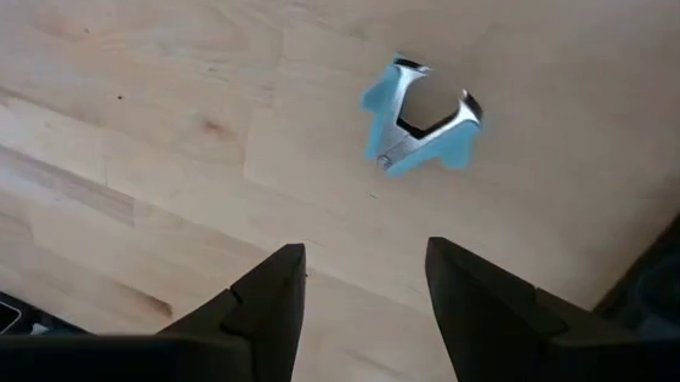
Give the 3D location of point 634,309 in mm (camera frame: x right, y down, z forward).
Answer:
(137, 55, 186)

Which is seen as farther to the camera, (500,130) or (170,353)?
(500,130)

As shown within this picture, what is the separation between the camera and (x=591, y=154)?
0.169 m

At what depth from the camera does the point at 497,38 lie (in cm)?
15.7

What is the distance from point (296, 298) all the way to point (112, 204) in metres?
0.241

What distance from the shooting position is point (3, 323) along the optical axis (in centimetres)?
34.9

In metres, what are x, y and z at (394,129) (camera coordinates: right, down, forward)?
(0.023, -0.027, 0.170)

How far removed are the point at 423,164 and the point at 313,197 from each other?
6.4cm

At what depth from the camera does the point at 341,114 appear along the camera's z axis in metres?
0.192

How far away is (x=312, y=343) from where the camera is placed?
285 mm

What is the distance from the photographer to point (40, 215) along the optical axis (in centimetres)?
30.5

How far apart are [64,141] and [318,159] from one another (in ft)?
0.596

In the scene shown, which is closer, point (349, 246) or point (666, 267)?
point (666, 267)

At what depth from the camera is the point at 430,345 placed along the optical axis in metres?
0.251

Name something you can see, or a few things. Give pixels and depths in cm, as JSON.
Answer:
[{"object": "light-blue staple remover", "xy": [394, 121], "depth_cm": 16.7}]

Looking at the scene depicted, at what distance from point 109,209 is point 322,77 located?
0.638 ft

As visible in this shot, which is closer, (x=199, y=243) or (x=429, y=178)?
(x=429, y=178)

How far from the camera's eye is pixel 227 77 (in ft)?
0.654
